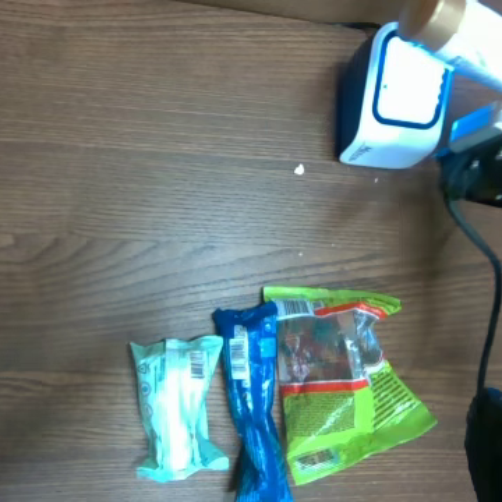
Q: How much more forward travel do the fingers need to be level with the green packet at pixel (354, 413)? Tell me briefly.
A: 24.0 cm along the approach axis.
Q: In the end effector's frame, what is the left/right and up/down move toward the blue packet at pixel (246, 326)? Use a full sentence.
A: Move the gripper 2.2 cm to the right and 17.7 cm down.
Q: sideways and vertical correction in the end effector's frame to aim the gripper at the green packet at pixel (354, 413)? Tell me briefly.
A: Go 12.3 cm to the right and 24.6 cm down.
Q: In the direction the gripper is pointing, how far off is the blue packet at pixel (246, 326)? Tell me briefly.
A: About 27.9 cm, forward only.
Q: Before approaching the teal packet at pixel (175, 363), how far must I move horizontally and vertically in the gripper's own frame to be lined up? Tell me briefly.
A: Go 4.2 cm to the left and 19.0 cm down.
